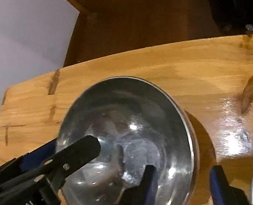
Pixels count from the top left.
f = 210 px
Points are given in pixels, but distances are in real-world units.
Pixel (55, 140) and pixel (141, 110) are 11.6 cm apart.
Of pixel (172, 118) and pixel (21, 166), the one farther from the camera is pixel (21, 166).
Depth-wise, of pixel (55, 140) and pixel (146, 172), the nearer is pixel (146, 172).
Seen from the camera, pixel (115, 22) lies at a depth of 130.0 cm.
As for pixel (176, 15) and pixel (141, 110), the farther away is pixel (176, 15).
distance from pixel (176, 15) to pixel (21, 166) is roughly 109.3 cm
